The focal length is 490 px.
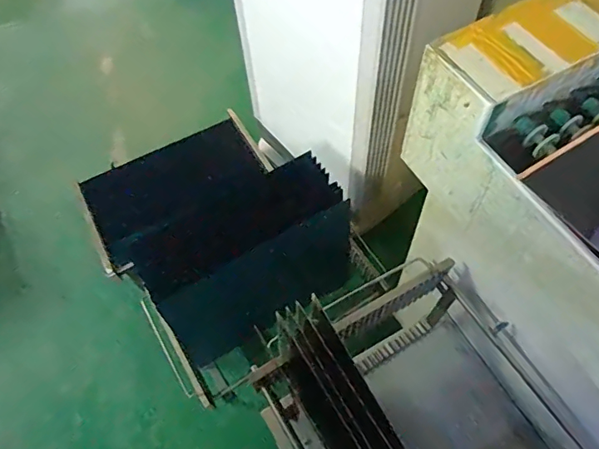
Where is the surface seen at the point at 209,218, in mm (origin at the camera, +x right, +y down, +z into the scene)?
(-268, -19, 1451)

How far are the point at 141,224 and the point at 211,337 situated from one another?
0.403 metres

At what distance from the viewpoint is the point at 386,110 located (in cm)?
126.4

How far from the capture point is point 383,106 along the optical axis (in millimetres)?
1249

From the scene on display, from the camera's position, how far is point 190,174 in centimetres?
152.2

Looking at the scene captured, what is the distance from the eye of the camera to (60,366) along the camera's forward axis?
58.69 inches

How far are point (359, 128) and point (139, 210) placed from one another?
0.721 meters

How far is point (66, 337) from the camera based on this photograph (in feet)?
5.122

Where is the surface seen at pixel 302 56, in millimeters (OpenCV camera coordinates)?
(10, -572, 1655)

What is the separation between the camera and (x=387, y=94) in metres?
1.220

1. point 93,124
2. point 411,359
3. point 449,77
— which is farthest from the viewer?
point 93,124

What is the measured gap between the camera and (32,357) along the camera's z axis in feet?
5.013

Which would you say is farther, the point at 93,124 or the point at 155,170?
the point at 93,124

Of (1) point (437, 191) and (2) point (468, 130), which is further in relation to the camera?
(1) point (437, 191)

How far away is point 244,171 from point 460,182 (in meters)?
0.793

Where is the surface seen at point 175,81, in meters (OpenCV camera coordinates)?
(-0.535, -0.618, 2.101)

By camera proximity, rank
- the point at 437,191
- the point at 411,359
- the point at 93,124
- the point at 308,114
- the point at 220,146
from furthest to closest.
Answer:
the point at 93,124, the point at 308,114, the point at 220,146, the point at 411,359, the point at 437,191

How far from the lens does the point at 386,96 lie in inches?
48.18

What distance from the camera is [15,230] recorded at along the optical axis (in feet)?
5.931

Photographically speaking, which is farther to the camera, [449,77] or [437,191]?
[437,191]

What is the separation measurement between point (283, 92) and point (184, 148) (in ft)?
1.366

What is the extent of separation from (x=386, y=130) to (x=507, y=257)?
0.638 metres

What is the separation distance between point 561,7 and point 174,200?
3.670 ft
